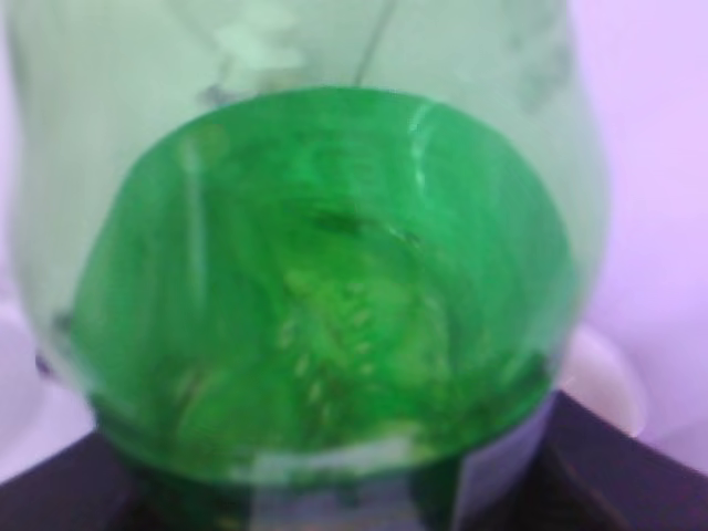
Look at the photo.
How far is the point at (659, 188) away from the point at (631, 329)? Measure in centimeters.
about 10.7 cm
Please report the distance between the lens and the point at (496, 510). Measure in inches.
about 3.2 in
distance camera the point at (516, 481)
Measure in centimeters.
about 7.2 cm
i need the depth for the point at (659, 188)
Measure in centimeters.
about 34.6 cm
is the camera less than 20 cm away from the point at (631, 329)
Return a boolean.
false
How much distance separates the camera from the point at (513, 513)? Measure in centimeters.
about 7.3 cm
